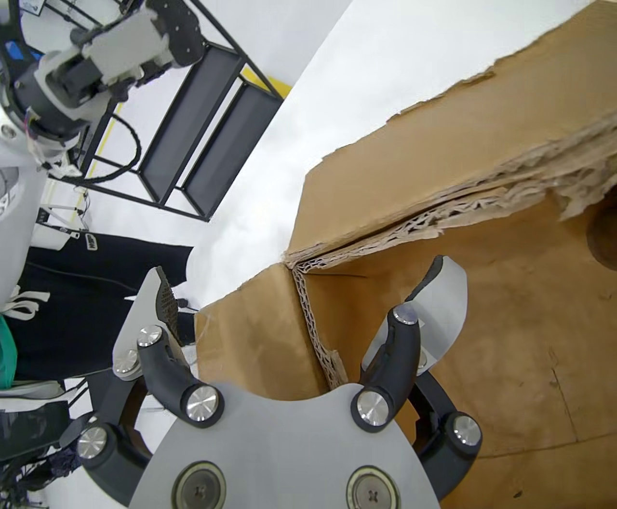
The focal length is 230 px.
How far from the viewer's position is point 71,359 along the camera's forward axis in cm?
45.7

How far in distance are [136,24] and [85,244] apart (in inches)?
19.55

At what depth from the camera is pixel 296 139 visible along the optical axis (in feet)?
1.00

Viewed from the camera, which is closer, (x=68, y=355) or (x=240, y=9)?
(x=68, y=355)

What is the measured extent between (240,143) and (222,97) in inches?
12.41

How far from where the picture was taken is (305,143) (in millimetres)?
298

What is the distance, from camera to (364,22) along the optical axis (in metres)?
0.27

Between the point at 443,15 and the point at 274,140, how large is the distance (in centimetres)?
23.9

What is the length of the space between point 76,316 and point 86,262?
10.9 centimetres

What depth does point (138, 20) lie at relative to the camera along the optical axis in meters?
0.14

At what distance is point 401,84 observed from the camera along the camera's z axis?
24.0 centimetres

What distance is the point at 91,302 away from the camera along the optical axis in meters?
0.48

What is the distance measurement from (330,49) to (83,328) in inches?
26.11

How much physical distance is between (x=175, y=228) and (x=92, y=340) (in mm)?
1228

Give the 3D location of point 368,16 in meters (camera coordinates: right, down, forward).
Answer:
(0.094, -0.290, 0.267)

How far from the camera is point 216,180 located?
134.7 centimetres

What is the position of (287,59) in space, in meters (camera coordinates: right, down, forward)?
(-0.037, -1.084, 1.280)

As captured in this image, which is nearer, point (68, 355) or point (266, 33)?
point (68, 355)

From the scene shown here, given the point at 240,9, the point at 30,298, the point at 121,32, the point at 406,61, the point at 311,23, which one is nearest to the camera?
the point at 121,32

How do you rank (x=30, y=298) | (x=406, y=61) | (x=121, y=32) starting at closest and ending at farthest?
(x=121, y=32) < (x=406, y=61) < (x=30, y=298)

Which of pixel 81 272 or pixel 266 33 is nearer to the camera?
pixel 81 272

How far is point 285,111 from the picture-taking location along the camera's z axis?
0.32 meters

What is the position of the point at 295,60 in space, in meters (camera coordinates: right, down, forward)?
(0.010, -1.054, 1.250)
